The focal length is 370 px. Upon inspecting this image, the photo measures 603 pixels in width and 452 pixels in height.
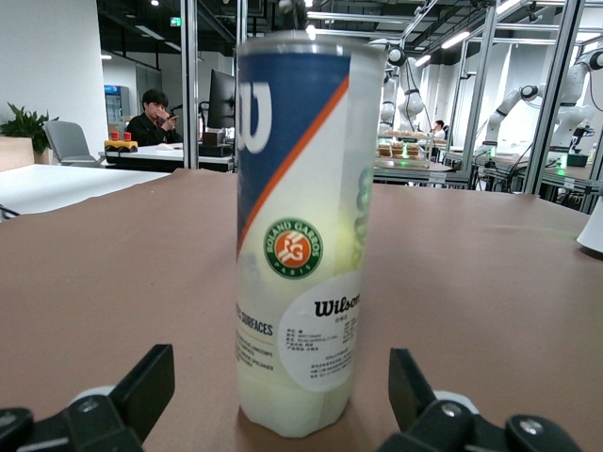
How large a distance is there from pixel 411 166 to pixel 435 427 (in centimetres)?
207.7

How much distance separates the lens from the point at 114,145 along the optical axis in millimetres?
1859

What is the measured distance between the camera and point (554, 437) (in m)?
0.093

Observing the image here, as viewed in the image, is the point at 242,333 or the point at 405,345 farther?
the point at 405,345

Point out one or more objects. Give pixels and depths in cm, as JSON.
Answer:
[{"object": "can", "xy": [301, 235], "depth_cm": 17.6}]

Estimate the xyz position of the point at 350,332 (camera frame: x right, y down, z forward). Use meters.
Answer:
(0.027, 0.059, 0.209)

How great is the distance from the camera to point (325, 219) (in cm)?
17.5

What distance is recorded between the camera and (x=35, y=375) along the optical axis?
25.2 cm

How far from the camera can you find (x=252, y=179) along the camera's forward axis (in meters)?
0.176

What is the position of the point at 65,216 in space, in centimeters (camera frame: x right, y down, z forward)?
(-42.1, -2.5, 63.8)

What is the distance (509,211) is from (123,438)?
1.007 metres

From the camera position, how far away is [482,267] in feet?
1.690

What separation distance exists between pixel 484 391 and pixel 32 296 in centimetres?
41.6

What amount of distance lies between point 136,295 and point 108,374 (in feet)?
0.417

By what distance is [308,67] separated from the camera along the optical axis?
0.153 meters

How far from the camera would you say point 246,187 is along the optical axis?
18.1 centimetres

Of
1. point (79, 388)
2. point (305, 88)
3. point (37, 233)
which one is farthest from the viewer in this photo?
point (37, 233)

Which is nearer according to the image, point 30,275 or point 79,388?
point 79,388
